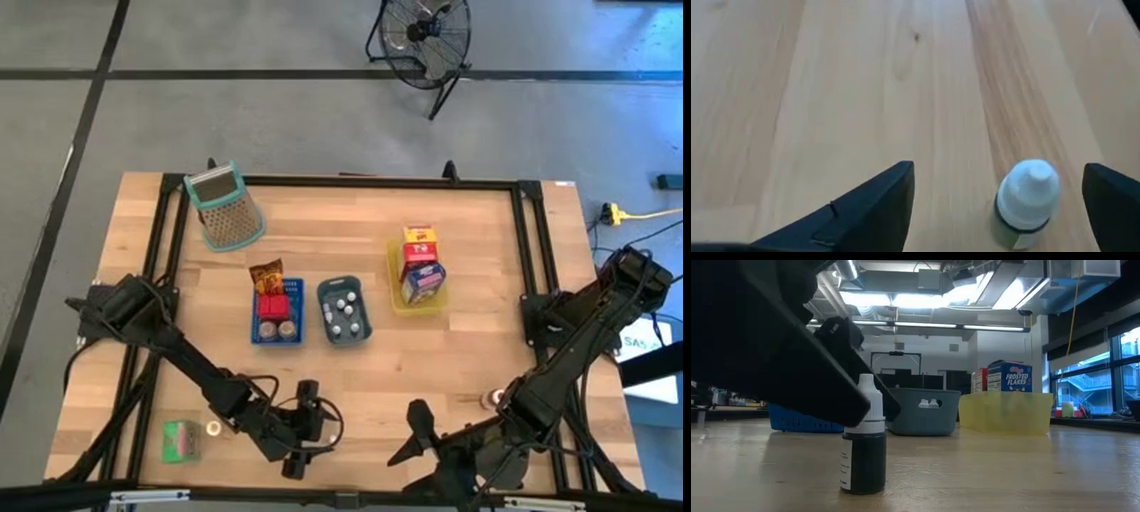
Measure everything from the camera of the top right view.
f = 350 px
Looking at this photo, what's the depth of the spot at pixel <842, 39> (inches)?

It's about 7.7 inches away.

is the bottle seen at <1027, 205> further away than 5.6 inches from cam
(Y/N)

N

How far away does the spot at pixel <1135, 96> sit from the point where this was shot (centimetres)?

Roughly 15.4 centimetres from the viewpoint.

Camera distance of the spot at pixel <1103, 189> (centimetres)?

It's 8.6 centimetres away.

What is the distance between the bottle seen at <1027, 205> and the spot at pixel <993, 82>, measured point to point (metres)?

Roughly 0.086 metres.

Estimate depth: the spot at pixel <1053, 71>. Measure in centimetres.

Estimated at 16.8 centimetres.

